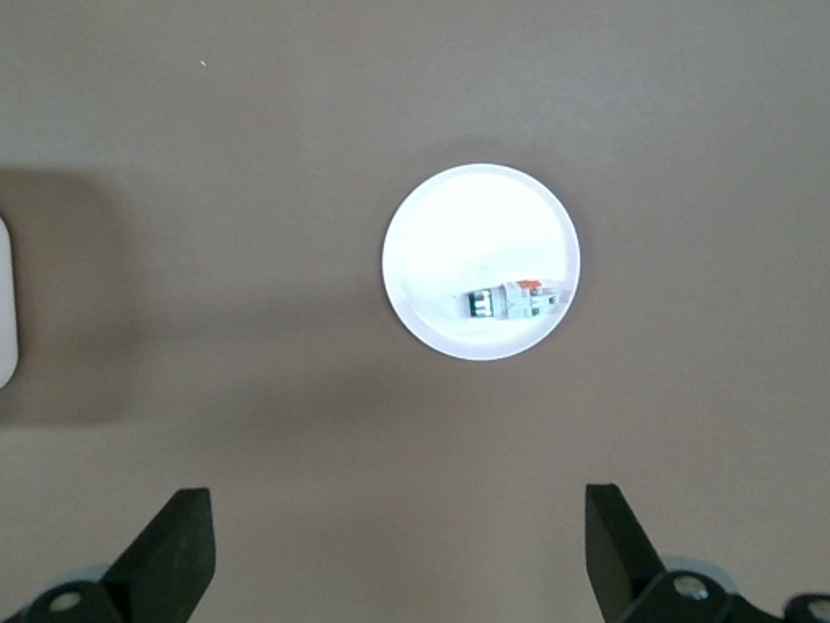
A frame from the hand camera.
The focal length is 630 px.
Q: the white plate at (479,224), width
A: 7.3in
